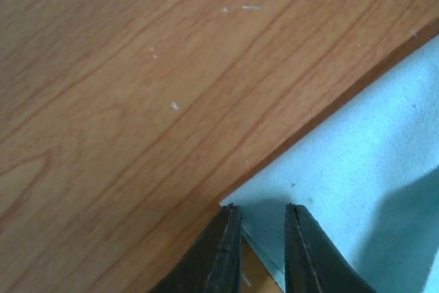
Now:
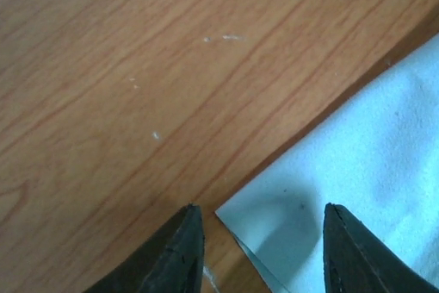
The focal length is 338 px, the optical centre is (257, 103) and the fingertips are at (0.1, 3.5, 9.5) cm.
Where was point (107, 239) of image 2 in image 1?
[127, 207]
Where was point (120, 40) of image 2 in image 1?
[140, 9]
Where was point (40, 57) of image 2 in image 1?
[63, 27]
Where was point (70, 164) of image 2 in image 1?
[91, 132]
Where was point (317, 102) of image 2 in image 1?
[339, 73]
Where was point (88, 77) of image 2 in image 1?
[109, 47]
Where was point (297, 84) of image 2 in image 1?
[319, 55]
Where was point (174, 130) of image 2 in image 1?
[193, 100]
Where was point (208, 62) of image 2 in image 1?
[228, 32]
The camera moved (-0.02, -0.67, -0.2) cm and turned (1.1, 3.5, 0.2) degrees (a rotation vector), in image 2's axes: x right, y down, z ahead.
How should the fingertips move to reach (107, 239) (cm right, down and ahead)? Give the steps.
Match in image 1: (127, 207)
Lens distortion: small
Without the rotation = (127, 207) rotated by (-1.1, -3.5, -0.2) degrees = (102, 217)
Disparity in y = 217 − 239 = -22 px
Pixels from centre = 217 − 103 = 114 px
Depth = (focal length × move down − pixels from centre × move ahead) ÷ disparity = (338 × (-0.67) − 114 × (-0.2)) ÷ (-22) = (-226.46 − (-22.8)) ÷ (-22) = -203.66 ÷ (-22) = 9.3 cm
Right of the camera = (x − centre x) × depth ÷ focal length = (107 − 257) × 9.3 ÷ 338 = -4.1 cm
Down from the camera = (y − centre y) × depth ÷ focal length = (239 − 103) × 9.3 ÷ 338 = 3.7 cm
Offset = (right, down, depth) − fingertips = (-4.1, 3.7, 9.3) − (0.1, 3.5, 9.5) = (-4.2, 0.2, -0.2) cm
If I closed now, would that point be between the fingertips? maybe
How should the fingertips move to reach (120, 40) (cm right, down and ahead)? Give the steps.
Match in image 1: (140, 9)
Lens distortion: small
Without the rotation = (140, 9) rotated by (-1.1, -3.5, -0.2) degrees = (117, 14)
Disparity in y = 14 − 40 = -26 px
Pixels from centre = 14 − 103 = -89 px
Depth = (focal length × move down − pixels from centre × move ahead) ÷ disparity = (338 × (-0.67) − (-89) × (-0.2)) ÷ (-26) = (-226.46 − 17.8) ÷ (-26) = -244.26 ÷ (-26) = 9.4 cm
Right of the camera = (x − centre x) × depth ÷ focal length = (120 − 257) × 9.4 ÷ 338 = -3.8 cm
Down from the camera = (y − centre y) × depth ÷ focal length = (40 − 103) × 9.4 ÷ 338 = -1.8 cm
Offset = (right, down, depth) − fingertips = (-3.8, -1.8, 9.4) − (0.1, 3.5, 9.5) = (-3.9, -5.3, -0.1) cm
If I closed now, would that point be between the fingertips? no
